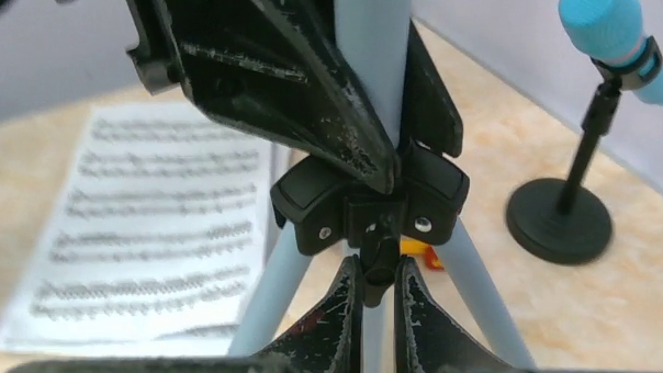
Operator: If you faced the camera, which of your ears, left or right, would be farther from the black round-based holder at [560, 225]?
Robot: Right.
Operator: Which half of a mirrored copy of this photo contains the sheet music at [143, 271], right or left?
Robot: Right.
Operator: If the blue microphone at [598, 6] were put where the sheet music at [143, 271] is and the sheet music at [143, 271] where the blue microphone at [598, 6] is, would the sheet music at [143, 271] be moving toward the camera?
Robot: Yes.
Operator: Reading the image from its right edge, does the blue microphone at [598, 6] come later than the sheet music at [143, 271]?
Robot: No.
